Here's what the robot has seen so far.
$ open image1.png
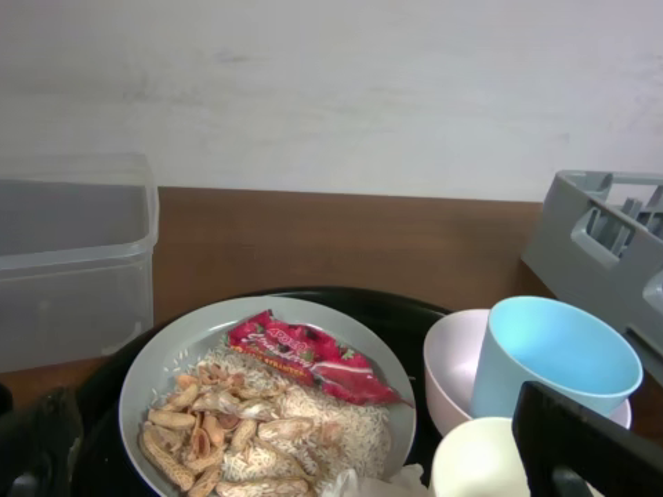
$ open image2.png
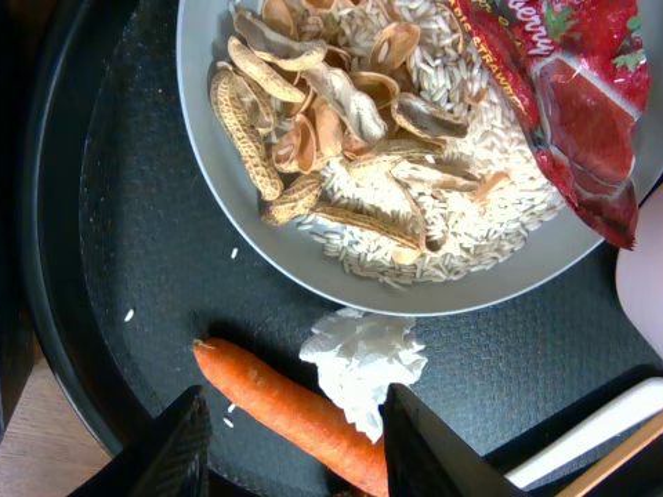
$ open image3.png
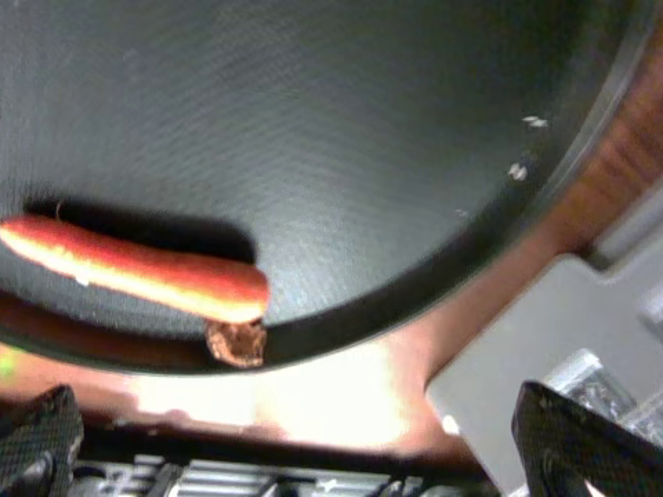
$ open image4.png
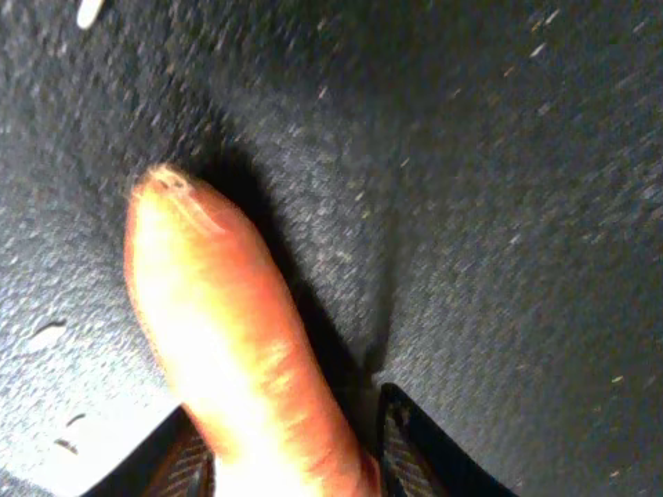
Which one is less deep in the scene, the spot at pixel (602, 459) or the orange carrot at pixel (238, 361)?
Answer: Looks like the orange carrot at pixel (238, 361).
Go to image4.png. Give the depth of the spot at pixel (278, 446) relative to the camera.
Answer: 0.076 m from the camera.
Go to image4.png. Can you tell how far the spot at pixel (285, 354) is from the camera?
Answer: 0.073 m.
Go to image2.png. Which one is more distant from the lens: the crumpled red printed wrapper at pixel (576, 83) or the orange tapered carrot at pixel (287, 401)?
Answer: The orange tapered carrot sits farther back.
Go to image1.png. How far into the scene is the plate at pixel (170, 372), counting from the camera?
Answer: Roughly 0.306 m.
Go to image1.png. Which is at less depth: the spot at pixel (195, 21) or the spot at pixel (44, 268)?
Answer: the spot at pixel (44, 268)
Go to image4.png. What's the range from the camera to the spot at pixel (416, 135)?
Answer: Estimated at 0.071 m.
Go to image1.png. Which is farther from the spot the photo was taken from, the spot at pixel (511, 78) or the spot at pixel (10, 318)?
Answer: I think the spot at pixel (511, 78).
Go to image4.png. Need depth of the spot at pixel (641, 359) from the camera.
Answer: Looks like 0.124 m.
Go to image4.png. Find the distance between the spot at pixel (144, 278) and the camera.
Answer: 0.065 m, roughly.
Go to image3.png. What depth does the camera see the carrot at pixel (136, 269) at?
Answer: The depth is 0.216 m.
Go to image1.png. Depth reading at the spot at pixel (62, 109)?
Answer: Estimated at 0.522 m.
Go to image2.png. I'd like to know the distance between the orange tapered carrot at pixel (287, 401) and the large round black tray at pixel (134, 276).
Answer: Around 0.085 m, point to point.
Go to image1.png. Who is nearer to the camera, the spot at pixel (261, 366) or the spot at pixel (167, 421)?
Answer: The spot at pixel (167, 421) sits closer.
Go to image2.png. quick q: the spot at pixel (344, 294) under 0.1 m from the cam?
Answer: Nope.
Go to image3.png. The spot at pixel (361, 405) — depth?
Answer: The camera is 0.375 m from the spot at pixel (361, 405).
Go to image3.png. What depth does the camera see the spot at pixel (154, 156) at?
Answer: Around 0.198 m.
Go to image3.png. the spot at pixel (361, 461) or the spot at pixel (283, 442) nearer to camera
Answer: The spot at pixel (283, 442) is nearer the lens.
